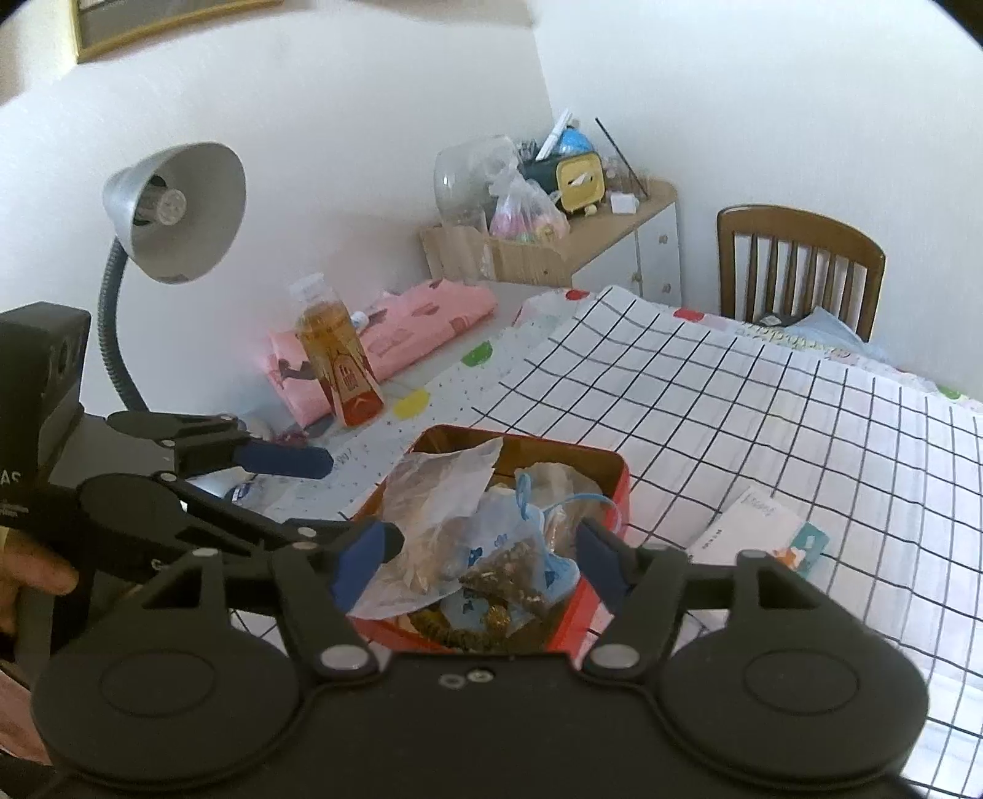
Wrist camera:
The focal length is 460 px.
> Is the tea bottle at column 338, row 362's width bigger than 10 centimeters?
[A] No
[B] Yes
A
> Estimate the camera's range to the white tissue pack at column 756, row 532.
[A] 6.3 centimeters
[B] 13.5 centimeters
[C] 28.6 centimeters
C
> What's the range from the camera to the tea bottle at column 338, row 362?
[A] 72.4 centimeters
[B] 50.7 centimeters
B
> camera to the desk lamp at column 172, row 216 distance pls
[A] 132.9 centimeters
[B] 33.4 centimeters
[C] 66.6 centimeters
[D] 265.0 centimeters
B
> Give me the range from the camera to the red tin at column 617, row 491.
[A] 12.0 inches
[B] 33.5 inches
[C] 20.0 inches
A
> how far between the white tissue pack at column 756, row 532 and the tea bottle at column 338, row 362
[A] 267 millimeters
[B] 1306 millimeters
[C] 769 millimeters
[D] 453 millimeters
D
